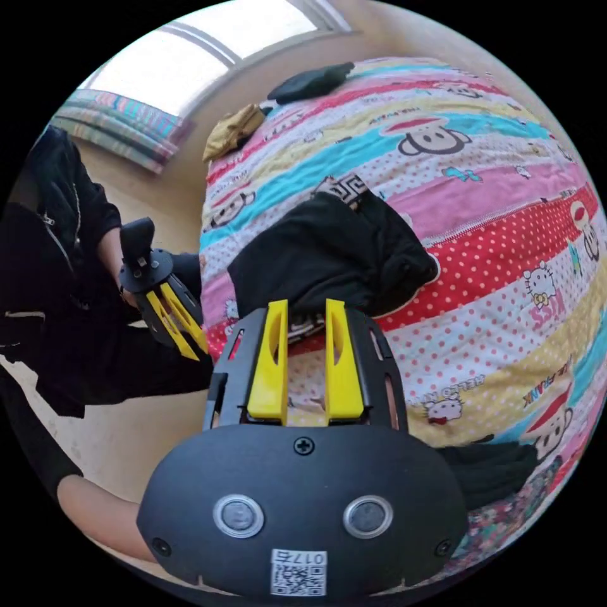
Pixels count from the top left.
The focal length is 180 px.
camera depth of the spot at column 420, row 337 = 0.202 m.
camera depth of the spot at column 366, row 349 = 0.083 m.
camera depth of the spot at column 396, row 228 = 0.225 m.
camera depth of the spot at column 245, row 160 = 0.451 m.
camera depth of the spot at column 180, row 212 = 1.106 m.
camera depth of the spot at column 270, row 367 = 0.075 m.
